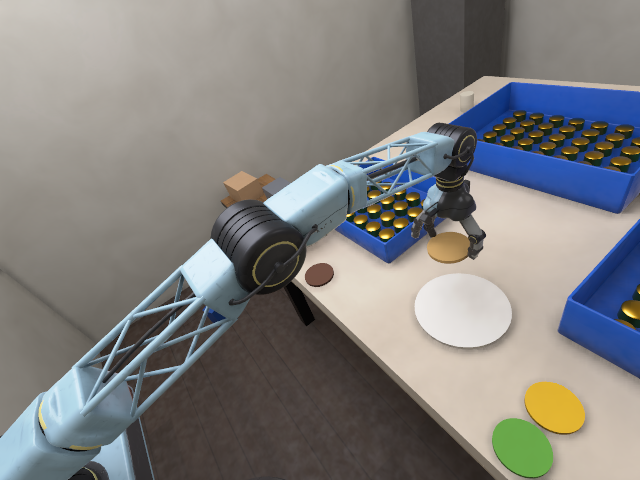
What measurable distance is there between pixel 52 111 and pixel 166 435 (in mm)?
1782

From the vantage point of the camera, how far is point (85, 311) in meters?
2.241

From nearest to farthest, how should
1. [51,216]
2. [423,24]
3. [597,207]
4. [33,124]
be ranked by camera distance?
[597,207] < [33,124] < [51,216] < [423,24]

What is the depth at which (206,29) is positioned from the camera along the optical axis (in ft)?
6.482

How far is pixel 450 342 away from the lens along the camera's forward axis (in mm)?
907

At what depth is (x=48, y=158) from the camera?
1.803 m

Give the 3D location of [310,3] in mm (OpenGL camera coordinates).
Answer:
(-64, 1589, -2258)

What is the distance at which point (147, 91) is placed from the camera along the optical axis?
1.934 metres

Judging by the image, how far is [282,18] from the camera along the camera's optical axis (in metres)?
2.194

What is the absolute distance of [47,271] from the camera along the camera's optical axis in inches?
79.45

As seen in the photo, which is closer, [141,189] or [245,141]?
[141,189]

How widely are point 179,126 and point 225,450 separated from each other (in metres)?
1.844

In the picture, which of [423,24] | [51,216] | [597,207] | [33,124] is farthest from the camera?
[423,24]

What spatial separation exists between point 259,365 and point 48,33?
198.0cm

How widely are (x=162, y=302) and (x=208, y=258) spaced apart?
7.692 ft

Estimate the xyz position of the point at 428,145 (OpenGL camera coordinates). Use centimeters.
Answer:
(19.8, 17.3, -61.4)

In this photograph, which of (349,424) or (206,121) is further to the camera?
(206,121)

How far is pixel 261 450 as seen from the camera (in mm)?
1577

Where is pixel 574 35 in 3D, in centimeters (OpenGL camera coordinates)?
(187.1, 150.3, -247.0)

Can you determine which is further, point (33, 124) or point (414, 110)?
point (414, 110)

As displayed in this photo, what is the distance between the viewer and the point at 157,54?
6.200ft

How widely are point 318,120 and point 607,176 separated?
6.569ft

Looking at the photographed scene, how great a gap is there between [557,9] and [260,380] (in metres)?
3.274
